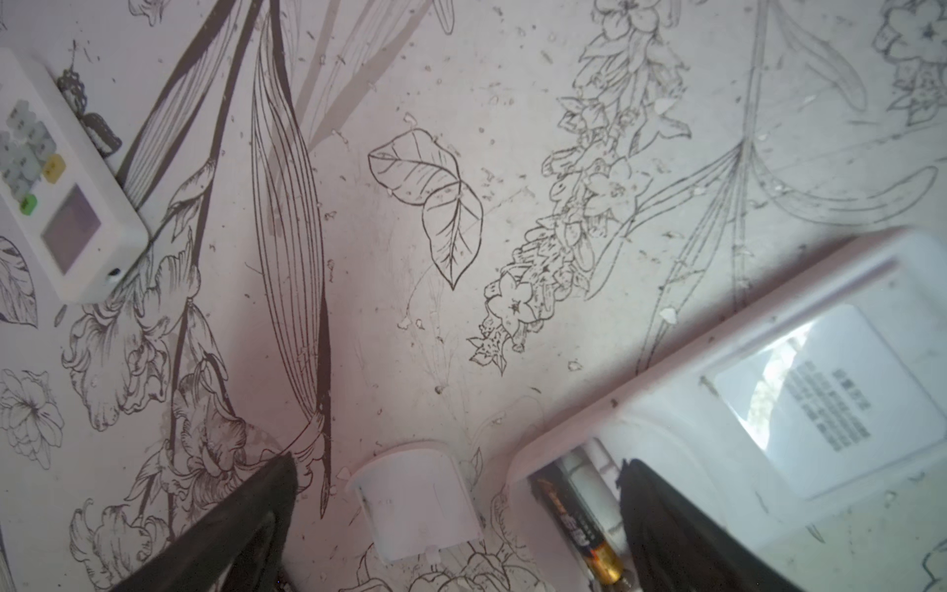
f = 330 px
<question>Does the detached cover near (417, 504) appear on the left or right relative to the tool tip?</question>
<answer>left</answer>
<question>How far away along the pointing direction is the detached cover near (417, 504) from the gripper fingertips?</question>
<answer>about 2.6 centimeters</answer>
